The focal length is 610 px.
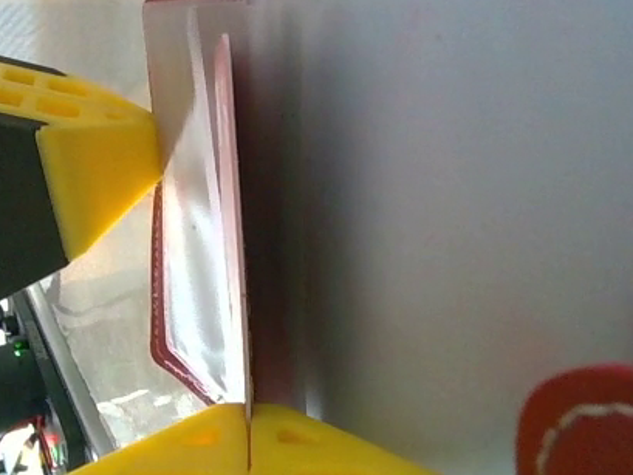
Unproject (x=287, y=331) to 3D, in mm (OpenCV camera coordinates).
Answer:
(-6, 18, 119)

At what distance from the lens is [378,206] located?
0.309 ft

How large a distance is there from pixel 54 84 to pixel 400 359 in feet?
0.38

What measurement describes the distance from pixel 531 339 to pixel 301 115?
0.05 metres

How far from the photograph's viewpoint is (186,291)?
5.87 inches

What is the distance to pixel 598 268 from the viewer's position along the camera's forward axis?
2.82 inches

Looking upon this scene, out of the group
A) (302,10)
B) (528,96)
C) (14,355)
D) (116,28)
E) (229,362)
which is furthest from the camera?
(14,355)

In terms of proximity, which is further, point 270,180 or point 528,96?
point 270,180

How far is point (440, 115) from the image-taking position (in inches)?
3.34

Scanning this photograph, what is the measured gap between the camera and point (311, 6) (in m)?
0.10

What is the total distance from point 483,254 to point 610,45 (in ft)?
0.10

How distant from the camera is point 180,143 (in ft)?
0.47

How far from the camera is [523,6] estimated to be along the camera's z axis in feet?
0.24

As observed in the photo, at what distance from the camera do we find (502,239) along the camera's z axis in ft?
0.26

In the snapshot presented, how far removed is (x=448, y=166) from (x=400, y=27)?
22mm

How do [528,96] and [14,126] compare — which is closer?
[528,96]

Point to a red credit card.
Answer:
(234, 237)

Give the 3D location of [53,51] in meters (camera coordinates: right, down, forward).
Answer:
(-0.119, -0.084, 0.259)
